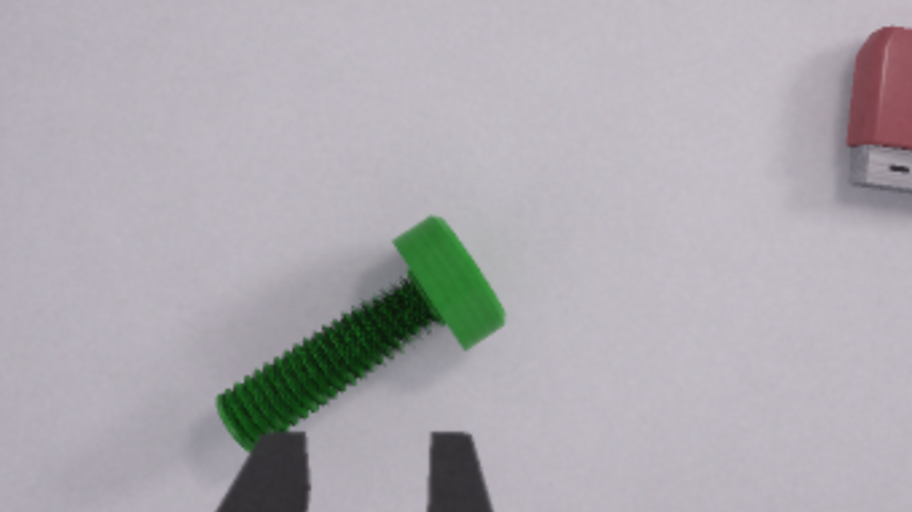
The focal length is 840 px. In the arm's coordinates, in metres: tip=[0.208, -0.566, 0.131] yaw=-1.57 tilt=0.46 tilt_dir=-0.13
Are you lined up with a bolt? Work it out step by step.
Bolt: pixel (368, 336)
Where the gripper would land: (386, 352)
Gap right in the image ≈ -0.003 m
Gap up in the image ≈ 0.007 m
Image right, in the arm's axes = (cos(yaw), sin(yaw)) = (cos(-1.57), sin(-1.57)) = (0.001, -1.000)
Image up, in the arm's axes = (-sin(yaw), cos(yaw)) = (1.000, 0.001)
Move = gap right × image right + gap up × image up = -0.003 × (0.001, -1.000) + 0.007 × (1.000, 0.001) = (0.007, 0.003) m
Target = tip + move = (0.208, -0.566) + (0.007, 0.003) = (0.215, -0.563) m
Length of the move = √(0.007² + 0.003²) = 0.008 m
Lined up (within 0.02 m)? 0.008 < 0.02, so yes
